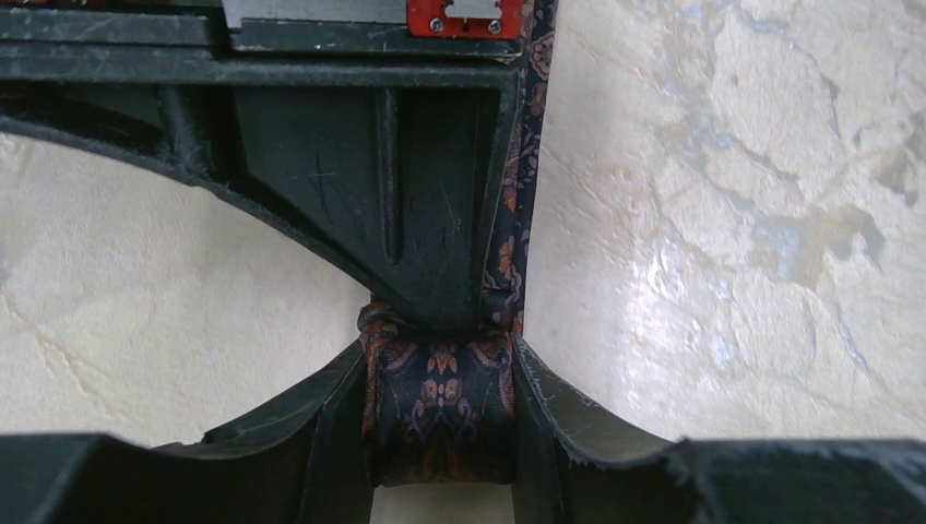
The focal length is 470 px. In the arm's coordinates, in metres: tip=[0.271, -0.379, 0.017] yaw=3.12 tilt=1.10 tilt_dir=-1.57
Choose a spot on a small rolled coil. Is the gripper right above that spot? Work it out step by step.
Small rolled coil: pixel (436, 409)
Where the gripper would land: (445, 341)
Gap right in the image ≈ 0.000 m
Gap up in the image ≈ -0.019 m
Image right, in the arm's axes = (cos(yaw), sin(yaw)) = (cos(3.12), sin(3.12)) = (-1.000, 0.022)
Image up, in the arm's axes = (-sin(yaw), cos(yaw)) = (-0.022, -1.000)
Move = gap right × image right + gap up × image up = 0.000 × (-1.000, 0.022) + (-0.019) × (-0.022, -1.000) = (0.000, 0.019) m
New position = tip + move = (0.271, -0.379) + (0.000, 0.019) = (0.271, -0.360) m
Length of the move = √(0.000² + 0.019²) = 0.019 m
Lined up (within 0.02 m)? 0.019 < 0.02, so yes
